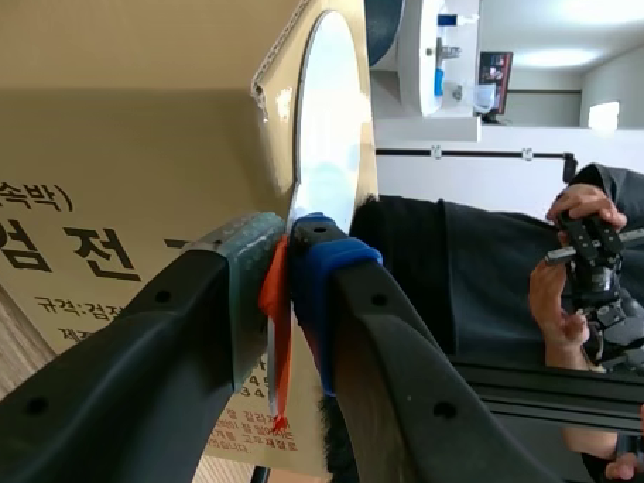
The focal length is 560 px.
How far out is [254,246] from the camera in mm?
100

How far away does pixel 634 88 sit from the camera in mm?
2447

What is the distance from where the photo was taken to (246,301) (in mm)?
99

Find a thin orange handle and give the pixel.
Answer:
[277,311]

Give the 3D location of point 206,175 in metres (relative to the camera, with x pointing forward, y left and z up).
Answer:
(0.111, 0.023, 0.013)

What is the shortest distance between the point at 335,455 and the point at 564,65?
2.717 m

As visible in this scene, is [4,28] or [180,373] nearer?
[180,373]

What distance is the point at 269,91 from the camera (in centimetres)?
10.2

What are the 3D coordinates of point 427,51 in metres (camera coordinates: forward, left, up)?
(2.108, -0.408, 0.738)

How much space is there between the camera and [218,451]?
221mm

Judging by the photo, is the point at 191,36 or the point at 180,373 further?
the point at 191,36

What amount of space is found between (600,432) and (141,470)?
0.844m

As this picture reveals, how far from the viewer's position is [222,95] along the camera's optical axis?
0.322ft

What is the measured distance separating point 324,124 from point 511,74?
8.854 feet

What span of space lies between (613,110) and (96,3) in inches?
109.31

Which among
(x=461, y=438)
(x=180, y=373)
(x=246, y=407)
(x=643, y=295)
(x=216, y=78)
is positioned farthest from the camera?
(x=643, y=295)

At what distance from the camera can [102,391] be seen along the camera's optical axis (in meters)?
0.065

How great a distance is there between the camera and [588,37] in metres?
2.373
